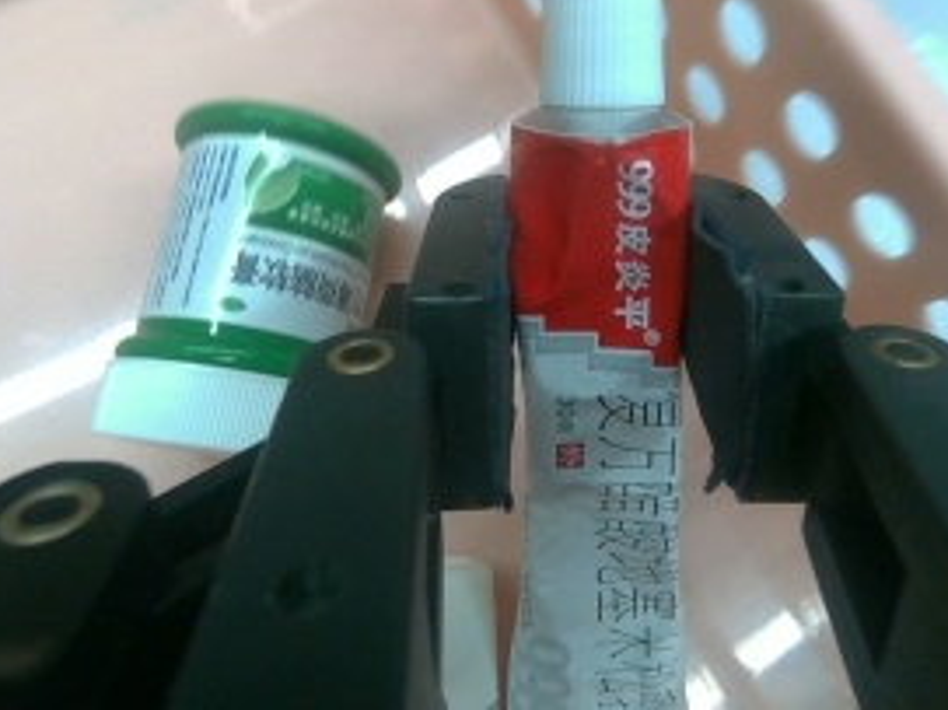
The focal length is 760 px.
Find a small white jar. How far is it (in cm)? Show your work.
Pixel: (257, 281)
Edge pixels: (205, 444), (303, 108)
Span in pixels = sqrt((303 - 205)^2 + (444 - 108)^2) = 350 px
Real span: about 5.5 cm
Distance from the camera = focal length * real span / span in pixels = 760 * 5.5 / 350 = 11.9 cm
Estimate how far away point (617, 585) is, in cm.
10.1
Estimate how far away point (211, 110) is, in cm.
12.4
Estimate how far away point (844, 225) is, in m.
0.10
